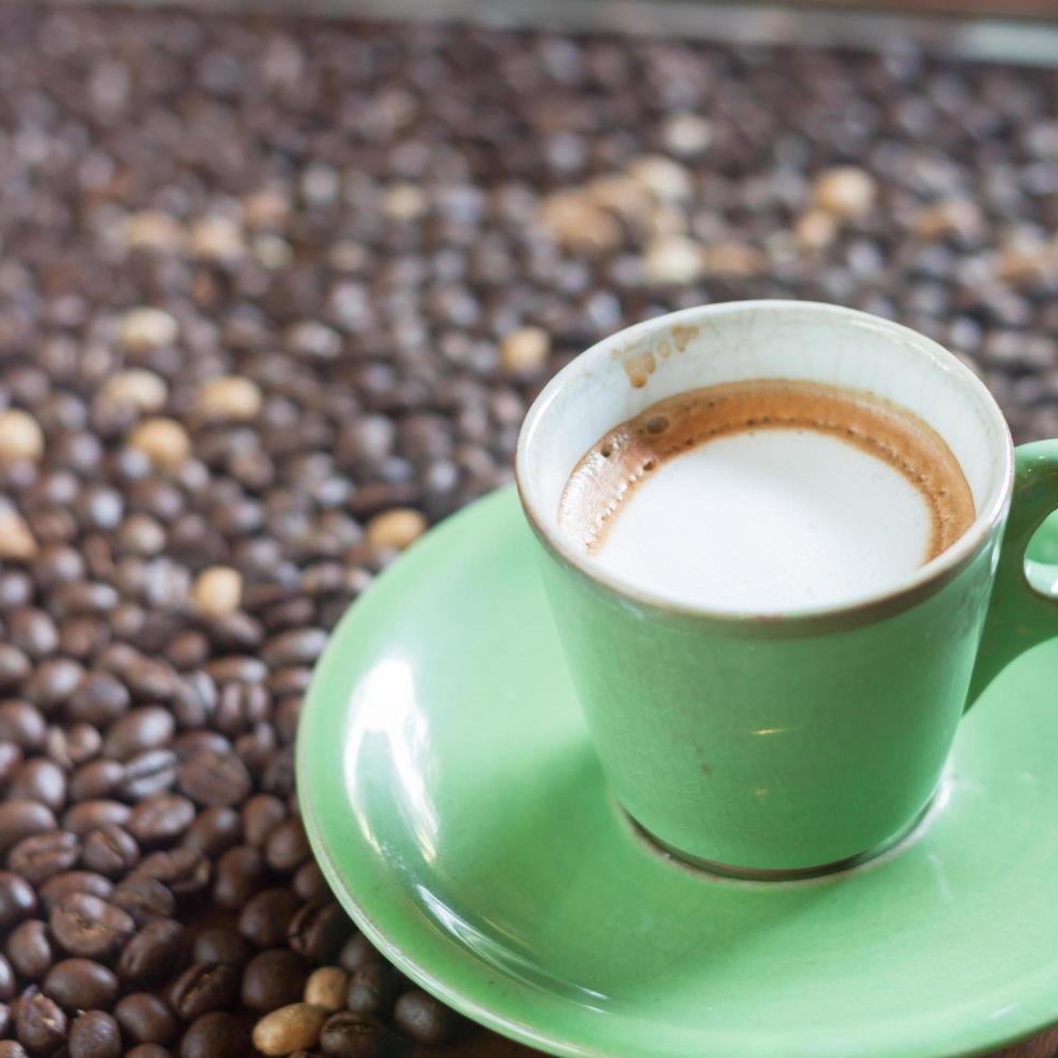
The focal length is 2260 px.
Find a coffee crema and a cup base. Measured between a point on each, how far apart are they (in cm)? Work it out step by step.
Coffee crema: pixel (768, 493), depth ≈ 31.4 cm
Cup base: pixel (794, 871), depth ≈ 31.7 cm
Offset in the image plane ≈ 5.3 cm
Depth offset = 31.7 - 31.4 = 0.3 cm
Total distance = √(offset in the image plane² + depth offset²) = √(5.3² + 0.3²) = 5.3 cm
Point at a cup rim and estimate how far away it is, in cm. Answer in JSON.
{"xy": [781, 618], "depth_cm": 27.7}
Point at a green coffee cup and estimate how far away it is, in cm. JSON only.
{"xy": [821, 673], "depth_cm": 28.5}
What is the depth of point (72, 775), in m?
0.383
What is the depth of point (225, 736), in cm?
38.8
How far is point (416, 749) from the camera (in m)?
0.336
